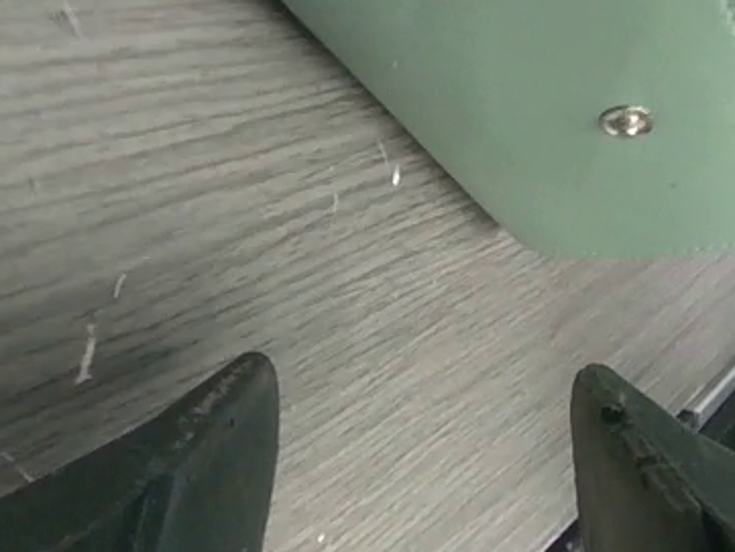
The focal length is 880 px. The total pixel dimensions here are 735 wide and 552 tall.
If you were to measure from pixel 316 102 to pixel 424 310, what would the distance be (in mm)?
58

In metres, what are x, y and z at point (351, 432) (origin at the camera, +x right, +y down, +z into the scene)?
(-0.003, 0.034, 0.190)

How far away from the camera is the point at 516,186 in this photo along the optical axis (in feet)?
0.617

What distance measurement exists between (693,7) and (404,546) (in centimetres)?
13.9

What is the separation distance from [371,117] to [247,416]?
0.255ft

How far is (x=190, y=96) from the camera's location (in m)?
0.147

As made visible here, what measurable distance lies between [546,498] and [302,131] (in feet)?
0.492

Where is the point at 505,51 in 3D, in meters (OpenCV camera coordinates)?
(0.024, -0.038, 0.148)

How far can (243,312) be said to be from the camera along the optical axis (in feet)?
0.531

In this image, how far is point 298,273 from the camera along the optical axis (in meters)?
0.171

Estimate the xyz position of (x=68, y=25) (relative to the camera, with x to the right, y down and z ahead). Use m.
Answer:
(-0.043, -0.036, 0.129)

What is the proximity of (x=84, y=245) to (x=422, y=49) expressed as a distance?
0.211ft

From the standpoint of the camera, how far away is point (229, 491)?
0.381 ft

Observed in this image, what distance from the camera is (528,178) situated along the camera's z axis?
0.602ft

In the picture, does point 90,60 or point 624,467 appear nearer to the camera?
point 624,467

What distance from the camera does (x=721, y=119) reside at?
15.5 centimetres

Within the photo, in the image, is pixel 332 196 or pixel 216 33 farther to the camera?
pixel 332 196

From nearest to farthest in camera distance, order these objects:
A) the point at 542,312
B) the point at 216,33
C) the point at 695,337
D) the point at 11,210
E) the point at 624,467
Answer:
the point at 624,467
the point at 11,210
the point at 216,33
the point at 542,312
the point at 695,337

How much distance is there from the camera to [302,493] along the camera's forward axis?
0.180 meters

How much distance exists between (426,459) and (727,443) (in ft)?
0.698

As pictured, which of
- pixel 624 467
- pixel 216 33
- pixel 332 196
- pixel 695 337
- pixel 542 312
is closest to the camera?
pixel 624 467

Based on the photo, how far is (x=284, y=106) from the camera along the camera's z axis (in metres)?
0.163
